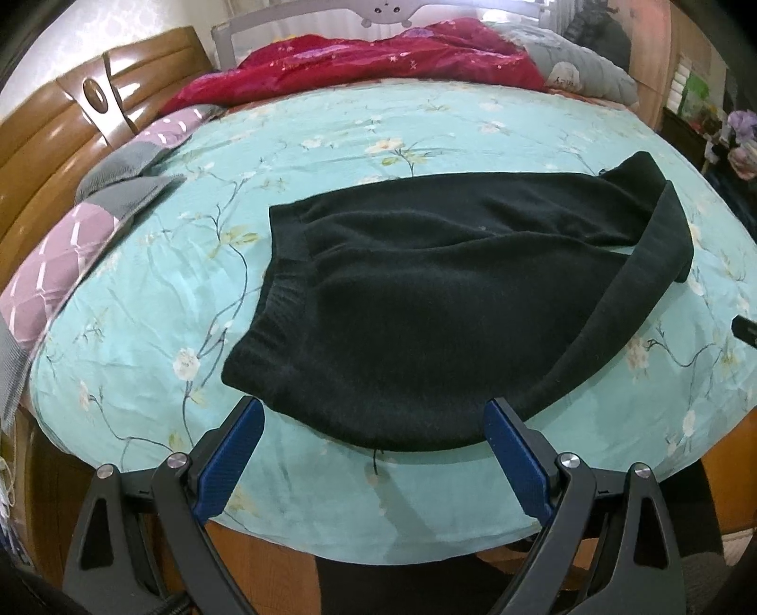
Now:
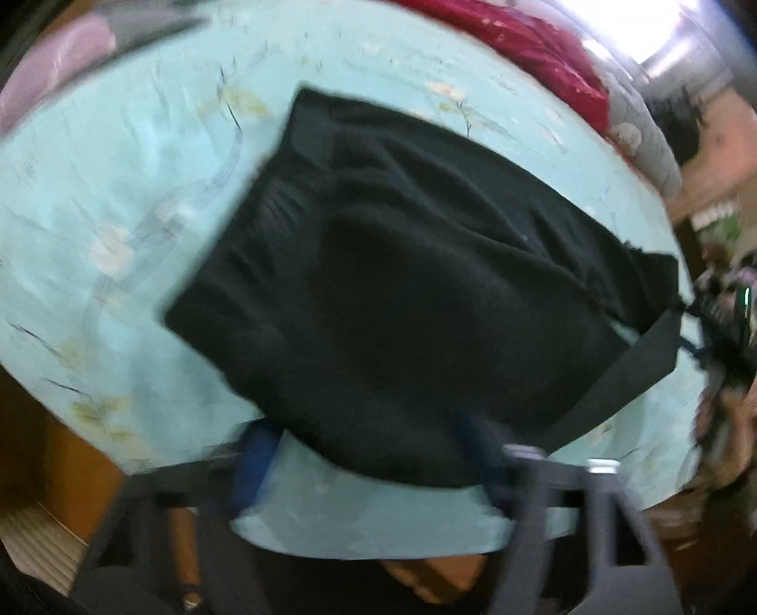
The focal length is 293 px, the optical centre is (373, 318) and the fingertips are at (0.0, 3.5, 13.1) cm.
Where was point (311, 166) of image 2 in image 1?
[294, 262]
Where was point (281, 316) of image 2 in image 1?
[300, 361]
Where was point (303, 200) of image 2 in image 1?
[296, 286]
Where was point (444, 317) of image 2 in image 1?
[417, 319]
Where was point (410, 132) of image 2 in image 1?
[359, 201]
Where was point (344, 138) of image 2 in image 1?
[310, 232]
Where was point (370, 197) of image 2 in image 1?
[338, 265]
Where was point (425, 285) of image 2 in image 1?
[395, 304]
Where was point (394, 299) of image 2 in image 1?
[376, 322]
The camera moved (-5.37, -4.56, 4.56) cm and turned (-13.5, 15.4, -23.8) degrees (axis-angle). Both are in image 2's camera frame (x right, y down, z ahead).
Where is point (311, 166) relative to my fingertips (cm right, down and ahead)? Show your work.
Same point in image 1: (294, 262)
Lens distortion: too large to triangulate
Depth by eye ≈ 17.7 cm
Right of the camera ≈ -4.2 cm
Down from the camera ≈ -10.4 cm
Offset = (right, down, depth) − fingertips = (-4.2, -10.4, 17.7) − (0.0, 3.5, 13.1) = (-4.2, -13.9, 4.6) cm
Would the fingertips close on that exact spot? no
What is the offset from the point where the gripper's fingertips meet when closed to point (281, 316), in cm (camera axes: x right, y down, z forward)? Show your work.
Same point in image 1: (300, 361)
Lens distortion: small
With the camera's turn undone = (300, 361) rotated by (13.5, -15.4, 23.8) degrees = (211, 239)
Shift in y = 239 − 316 = -77 px
Pixels from centre = 239 − 318 = -79 px
Depth = (focal length × move down − pixels from centre × move ahead) ÷ shift = (293 × (-4.56) − (-79) × 4.56) ÷ (-77) = (-1336.08 − (-360.24)) ÷ (-77) = -975.84 ÷ (-77) = 12.7 cm
Right of the camera = (x − centre x) × depth ÷ focal length = (281 − 373) × 12.7 ÷ 293 = -4.0 cm
Down from the camera = (y − centre y) × depth ÷ focal length = (316 − 318) × 12.7 ÷ 293 = -0.1 cm
Offset = (right, down, depth) − fingertips = (-4.0, -0.1, 12.7) − (0.0, 3.5, 13.1) = (-4.0, -3.6, -0.4) cm
Would the fingertips close on that exact spot? no
